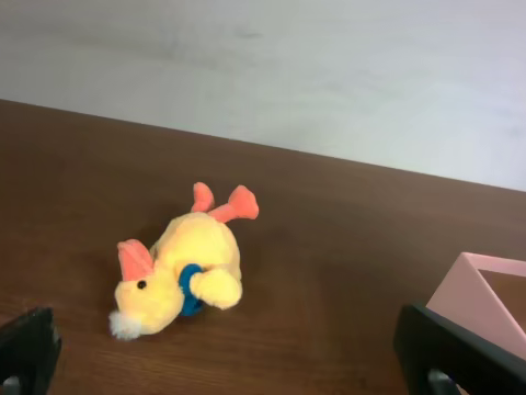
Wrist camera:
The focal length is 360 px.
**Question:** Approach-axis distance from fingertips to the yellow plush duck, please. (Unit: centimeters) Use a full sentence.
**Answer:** The forward offset of the yellow plush duck from the gripper's fingertips along the gripper's axis is 14.6 centimetres.

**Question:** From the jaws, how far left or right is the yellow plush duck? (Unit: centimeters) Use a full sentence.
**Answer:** The arm's lateral step to align the jaws with the yellow plush duck is 3.9 centimetres left.

